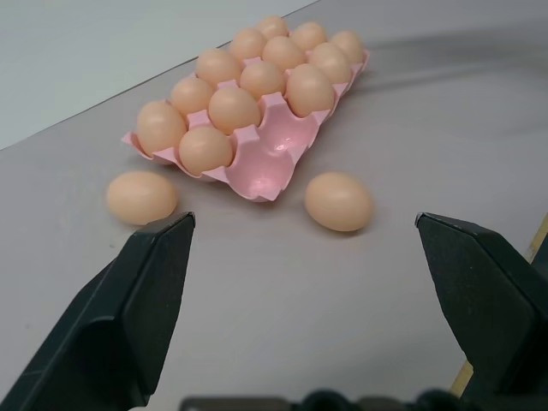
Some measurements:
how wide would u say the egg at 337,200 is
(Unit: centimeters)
Around 4.2 centimeters across.
